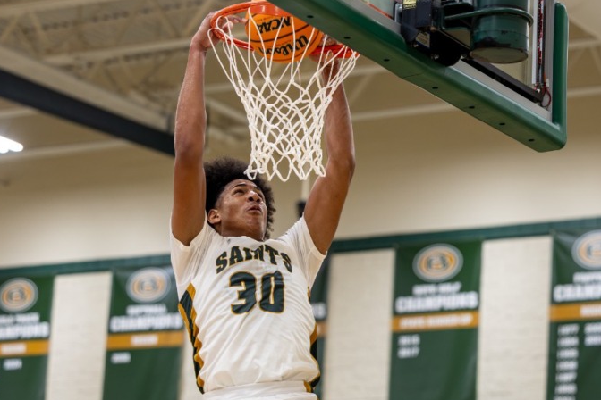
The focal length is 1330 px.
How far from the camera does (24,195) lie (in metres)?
21.2

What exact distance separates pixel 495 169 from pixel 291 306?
12.7 m

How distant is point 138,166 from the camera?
20.3m

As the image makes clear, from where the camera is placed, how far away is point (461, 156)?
18.0 metres

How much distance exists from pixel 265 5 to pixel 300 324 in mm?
1524

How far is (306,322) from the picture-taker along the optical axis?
5336 millimetres

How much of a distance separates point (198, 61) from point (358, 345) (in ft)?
41.5

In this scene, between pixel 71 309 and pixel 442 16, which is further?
pixel 71 309

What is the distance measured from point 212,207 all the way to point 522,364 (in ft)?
37.9

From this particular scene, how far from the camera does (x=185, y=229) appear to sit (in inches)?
214

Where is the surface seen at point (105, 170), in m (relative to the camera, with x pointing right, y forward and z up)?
(-3.05, 20.67, 0.45)

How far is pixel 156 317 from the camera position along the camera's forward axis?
63.3ft

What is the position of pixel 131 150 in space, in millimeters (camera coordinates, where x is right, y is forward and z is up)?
(-2627, 20548, 770)

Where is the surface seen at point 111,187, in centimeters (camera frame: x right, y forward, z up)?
(-293, 2049, 20)

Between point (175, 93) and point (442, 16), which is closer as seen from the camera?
point (442, 16)

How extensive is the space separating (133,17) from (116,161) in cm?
328

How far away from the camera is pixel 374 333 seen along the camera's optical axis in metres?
17.8

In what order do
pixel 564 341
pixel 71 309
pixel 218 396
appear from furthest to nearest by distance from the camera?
pixel 71 309, pixel 564 341, pixel 218 396

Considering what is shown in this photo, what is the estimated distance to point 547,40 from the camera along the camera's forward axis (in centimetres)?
621

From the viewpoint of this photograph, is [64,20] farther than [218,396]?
Yes

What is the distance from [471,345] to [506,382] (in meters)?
0.66

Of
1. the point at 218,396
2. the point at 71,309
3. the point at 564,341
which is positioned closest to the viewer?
the point at 218,396

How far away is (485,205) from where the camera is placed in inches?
695
